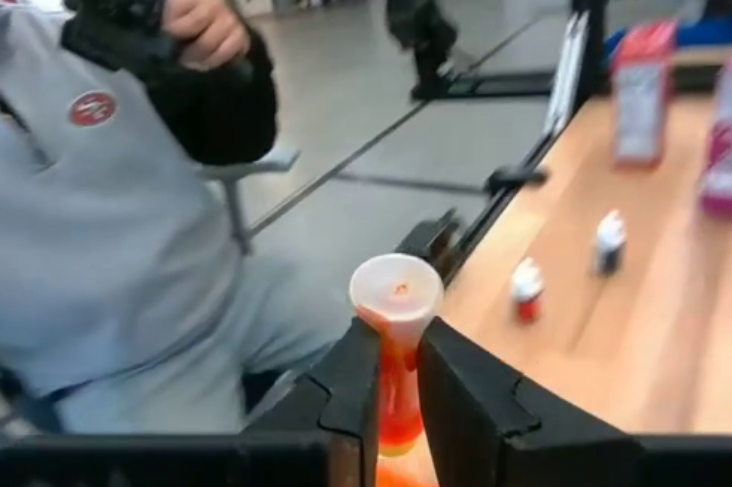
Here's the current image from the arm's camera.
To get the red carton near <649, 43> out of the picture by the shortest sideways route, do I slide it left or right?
Right.
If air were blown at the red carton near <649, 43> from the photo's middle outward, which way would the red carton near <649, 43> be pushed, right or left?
Right.
